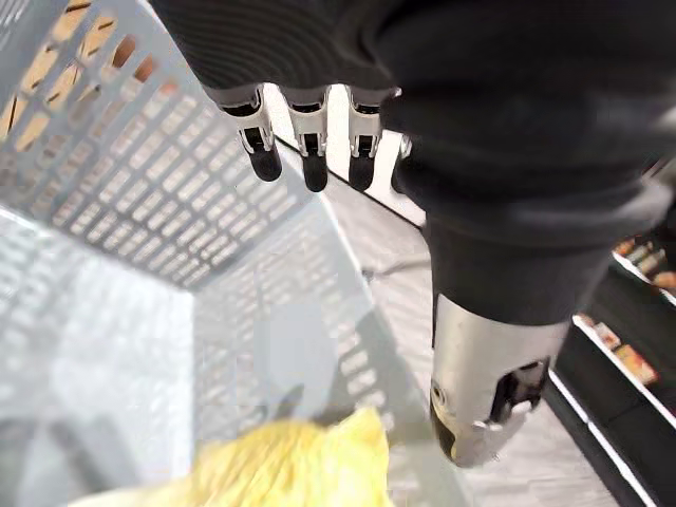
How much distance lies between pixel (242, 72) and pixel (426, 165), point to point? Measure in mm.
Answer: approximately 53 mm
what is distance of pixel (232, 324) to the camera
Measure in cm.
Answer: approximately 29.9 cm
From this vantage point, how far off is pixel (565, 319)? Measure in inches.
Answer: approximately 2.9 in
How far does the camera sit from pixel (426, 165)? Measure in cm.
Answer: approximately 6.4 cm
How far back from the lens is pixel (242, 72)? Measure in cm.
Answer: approximately 8.0 cm
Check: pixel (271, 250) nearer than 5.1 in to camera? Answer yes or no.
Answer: no
